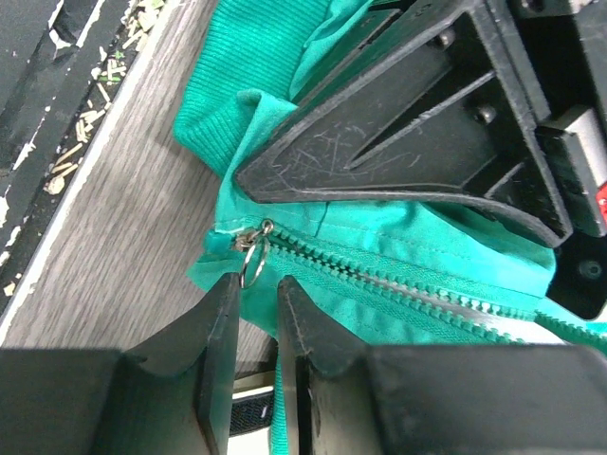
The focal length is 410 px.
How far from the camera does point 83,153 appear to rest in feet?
0.447

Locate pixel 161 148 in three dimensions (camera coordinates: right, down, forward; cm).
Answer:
(-5.4, -3.0, 15.2)

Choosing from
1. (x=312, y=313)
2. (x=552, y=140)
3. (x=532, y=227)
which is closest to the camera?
(x=312, y=313)

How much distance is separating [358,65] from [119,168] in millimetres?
90

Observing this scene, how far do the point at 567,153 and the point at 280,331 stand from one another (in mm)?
102

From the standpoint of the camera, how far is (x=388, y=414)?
3.3 centimetres

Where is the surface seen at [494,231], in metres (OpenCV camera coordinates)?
(0.070, 0.002, 0.159)

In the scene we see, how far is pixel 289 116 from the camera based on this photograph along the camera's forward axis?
12.8 cm

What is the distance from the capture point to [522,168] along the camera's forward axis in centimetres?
14.3

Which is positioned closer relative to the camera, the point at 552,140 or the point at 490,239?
the point at 552,140

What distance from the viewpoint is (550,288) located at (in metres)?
0.193

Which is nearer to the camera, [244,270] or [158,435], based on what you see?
[158,435]

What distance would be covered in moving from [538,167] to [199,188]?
0.396ft

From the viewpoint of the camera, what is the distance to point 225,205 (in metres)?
0.136

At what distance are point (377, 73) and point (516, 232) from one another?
0.271 feet

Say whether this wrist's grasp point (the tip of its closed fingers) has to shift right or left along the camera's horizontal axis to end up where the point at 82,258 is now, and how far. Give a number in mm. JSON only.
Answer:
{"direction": "left", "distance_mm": 65}

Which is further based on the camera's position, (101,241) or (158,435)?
(101,241)

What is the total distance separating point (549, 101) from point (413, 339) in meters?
0.086

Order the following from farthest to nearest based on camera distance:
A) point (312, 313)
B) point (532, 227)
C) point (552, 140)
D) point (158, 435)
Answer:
point (532, 227), point (552, 140), point (312, 313), point (158, 435)

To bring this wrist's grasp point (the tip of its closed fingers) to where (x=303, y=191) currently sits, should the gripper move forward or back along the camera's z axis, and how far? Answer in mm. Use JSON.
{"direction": "back", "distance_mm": 18}

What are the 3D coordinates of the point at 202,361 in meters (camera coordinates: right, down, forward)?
(-0.018, 0.023, 0.070)

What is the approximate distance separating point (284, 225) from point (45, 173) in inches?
3.24

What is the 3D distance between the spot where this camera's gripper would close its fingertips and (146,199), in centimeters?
5.3

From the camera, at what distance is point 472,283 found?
0.457ft

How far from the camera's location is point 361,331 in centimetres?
14.4

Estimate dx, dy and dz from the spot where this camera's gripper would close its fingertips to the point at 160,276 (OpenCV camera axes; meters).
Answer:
(-0.042, 0.000, 0.017)

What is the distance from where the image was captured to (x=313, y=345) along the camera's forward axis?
8.1 centimetres
